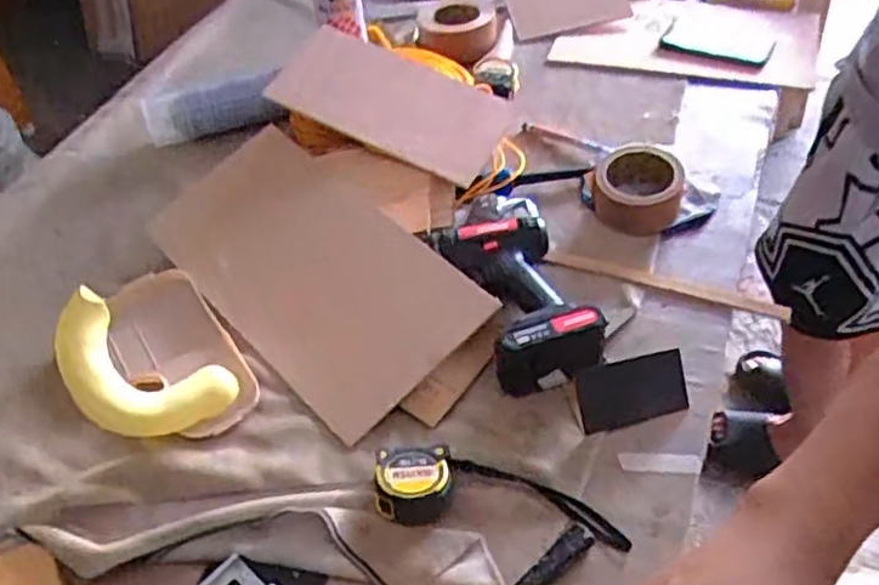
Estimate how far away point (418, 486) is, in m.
0.64
